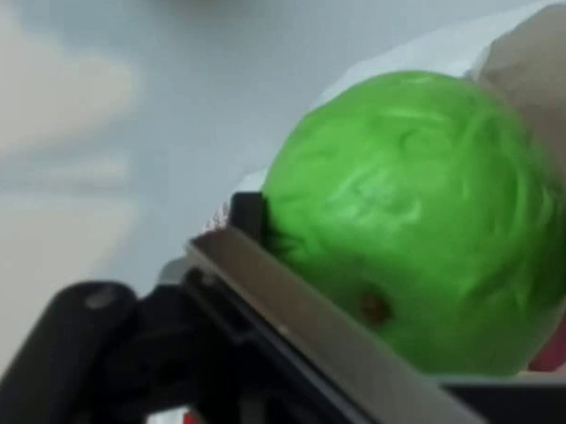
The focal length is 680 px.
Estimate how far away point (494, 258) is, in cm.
12.8
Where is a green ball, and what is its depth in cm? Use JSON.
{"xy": [418, 200], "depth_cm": 12.9}
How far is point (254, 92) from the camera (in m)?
0.343
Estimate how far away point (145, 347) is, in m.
0.104
